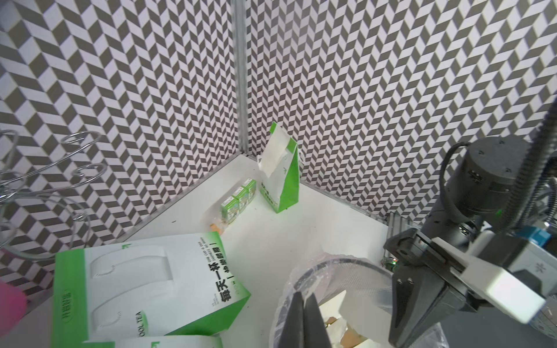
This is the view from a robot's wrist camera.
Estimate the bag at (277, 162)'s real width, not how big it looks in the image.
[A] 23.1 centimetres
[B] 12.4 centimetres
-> B
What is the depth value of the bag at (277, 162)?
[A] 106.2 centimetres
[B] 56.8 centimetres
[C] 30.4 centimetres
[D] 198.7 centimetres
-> B
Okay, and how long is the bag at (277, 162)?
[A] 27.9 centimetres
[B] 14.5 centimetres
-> A
